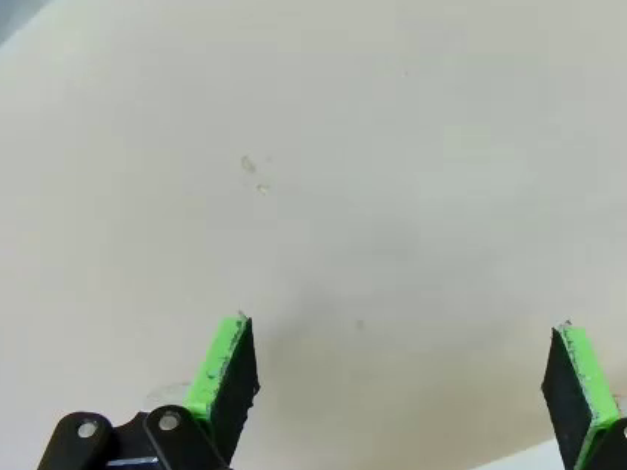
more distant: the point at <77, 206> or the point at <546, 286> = point at <77, 206>
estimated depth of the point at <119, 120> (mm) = 279
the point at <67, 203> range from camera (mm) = 286
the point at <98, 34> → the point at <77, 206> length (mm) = 101
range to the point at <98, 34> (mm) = 286
